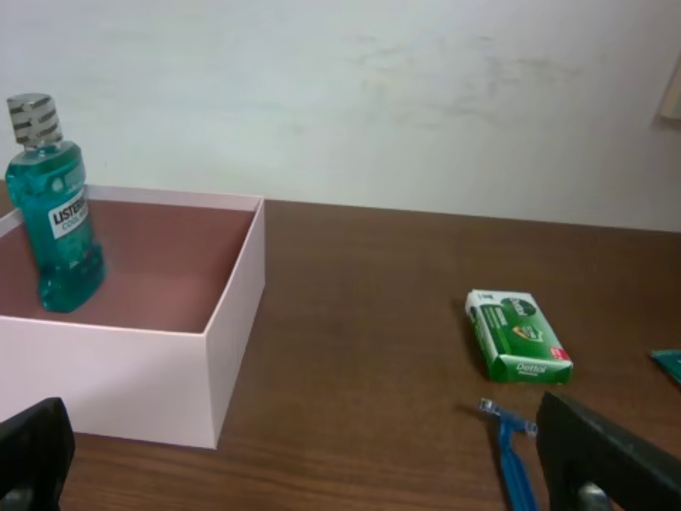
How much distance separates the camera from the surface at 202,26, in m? 0.528 m
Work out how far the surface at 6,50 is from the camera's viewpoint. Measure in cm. 54.5 cm
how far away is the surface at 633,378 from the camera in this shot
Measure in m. 0.378 m
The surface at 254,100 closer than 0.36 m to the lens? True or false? false
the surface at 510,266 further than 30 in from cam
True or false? false
